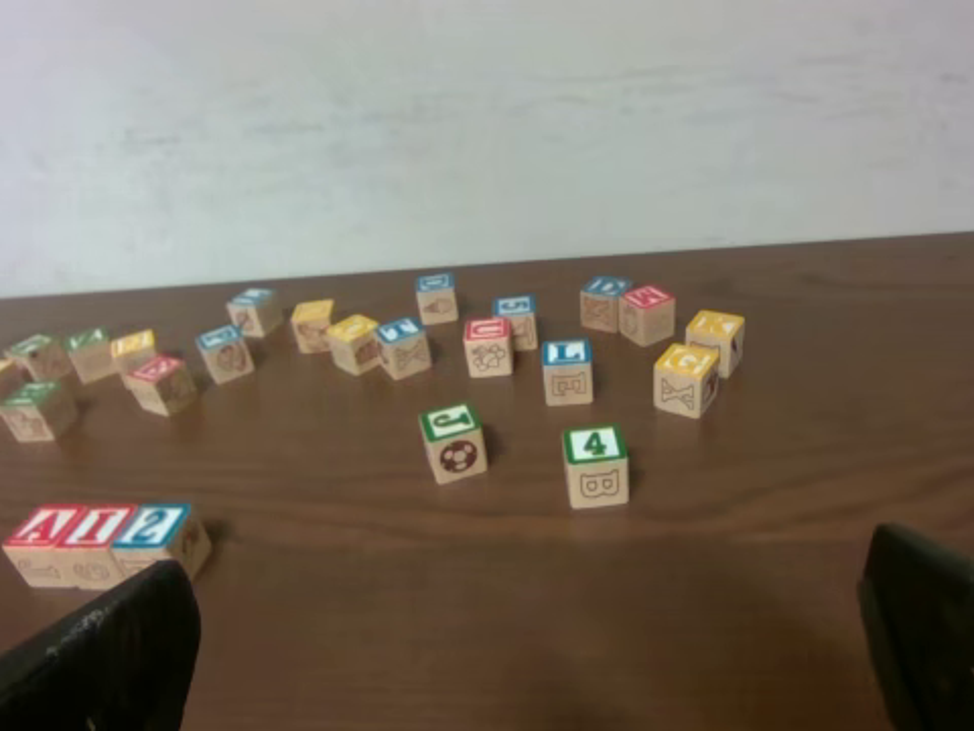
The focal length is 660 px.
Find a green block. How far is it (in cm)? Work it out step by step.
Pixel: (445, 423)
Edges: (424, 428), (473, 416)
Apparent size = sqrt((473 - 424)^2 + (428 - 416)^2) = 50 px
Real size ≈ 2.8 cm
Distance from the camera = focal length * real size / apparent size = 660 * 2.8 / 50 = 37.0 cm
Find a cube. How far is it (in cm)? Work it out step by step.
Pixel: (688, 362)
Edges: (685, 346), (685, 415)
Apparent size = 415 - 346 = 69 px
Real size ≈ 4.1 cm
Distance from the camera = focal length * real size / apparent size = 660 * 4.1 / 69 = 39.2 cm
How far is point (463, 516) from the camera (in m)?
0.344
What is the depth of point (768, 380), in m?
0.416
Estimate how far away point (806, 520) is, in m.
0.315
